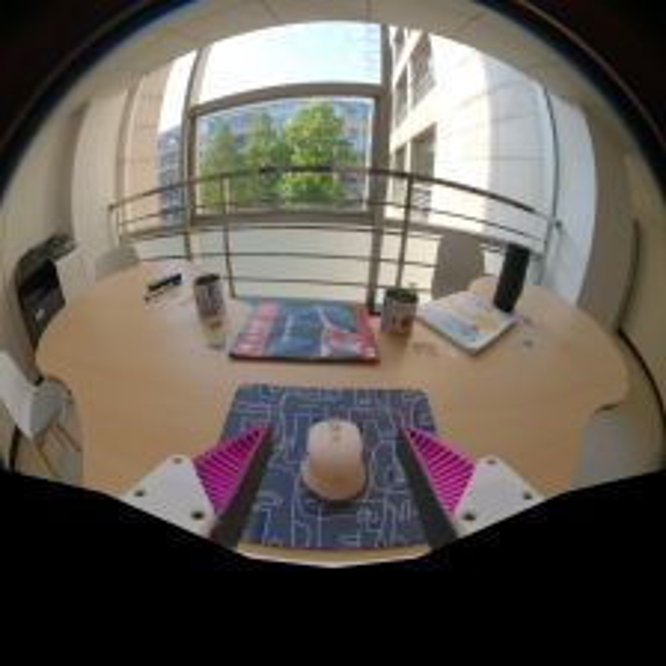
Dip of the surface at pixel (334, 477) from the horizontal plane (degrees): 44
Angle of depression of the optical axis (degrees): 34
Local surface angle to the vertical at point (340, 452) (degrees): 86
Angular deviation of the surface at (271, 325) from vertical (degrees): 90
